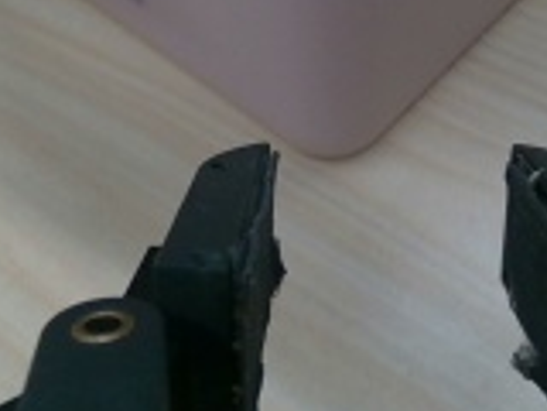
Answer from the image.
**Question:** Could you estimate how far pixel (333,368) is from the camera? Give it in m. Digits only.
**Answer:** 0.206

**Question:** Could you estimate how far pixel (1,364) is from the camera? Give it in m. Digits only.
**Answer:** 0.218

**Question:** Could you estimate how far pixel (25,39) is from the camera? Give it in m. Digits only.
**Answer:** 0.281

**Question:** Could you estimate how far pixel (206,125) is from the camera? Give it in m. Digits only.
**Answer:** 0.252

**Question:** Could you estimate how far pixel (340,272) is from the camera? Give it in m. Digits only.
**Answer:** 0.220

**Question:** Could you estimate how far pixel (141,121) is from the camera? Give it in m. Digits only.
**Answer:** 0.256

